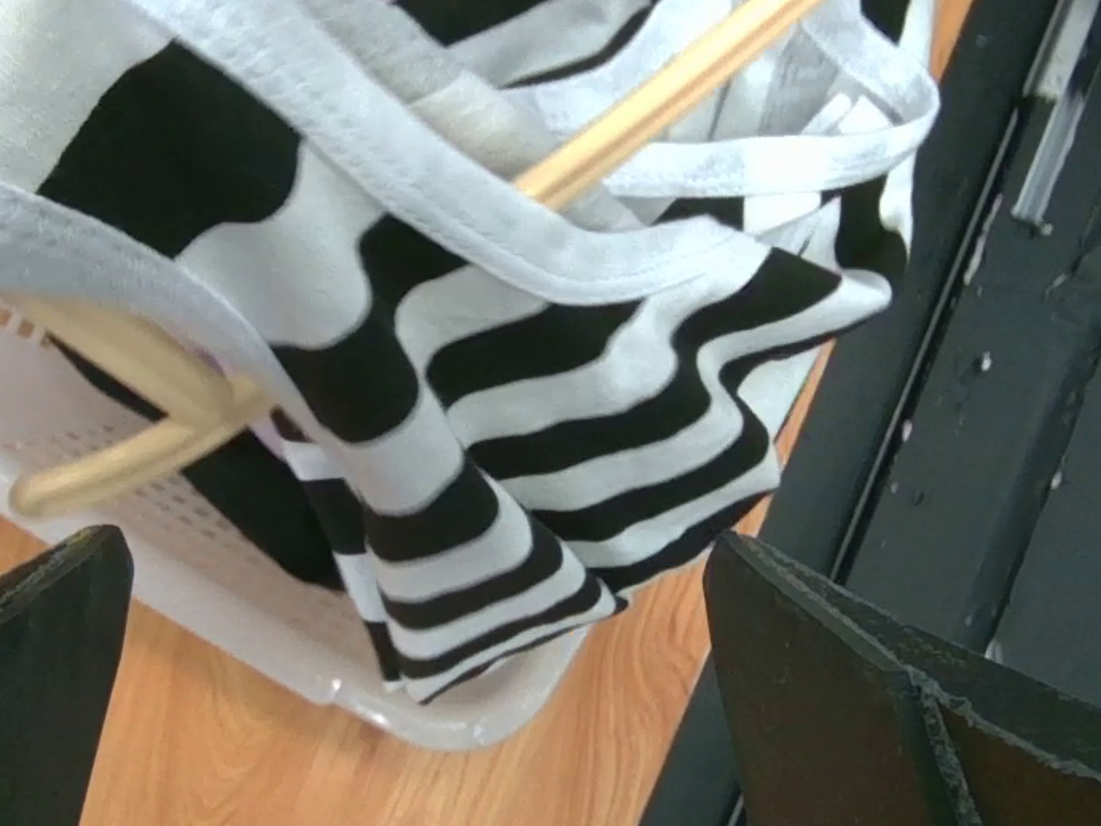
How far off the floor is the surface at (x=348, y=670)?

10.8 cm.

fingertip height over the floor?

29.7 cm.

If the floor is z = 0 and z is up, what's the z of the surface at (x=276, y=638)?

10.7 cm.

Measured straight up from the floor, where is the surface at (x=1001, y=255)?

0.0 cm.

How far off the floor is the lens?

44.7 cm.

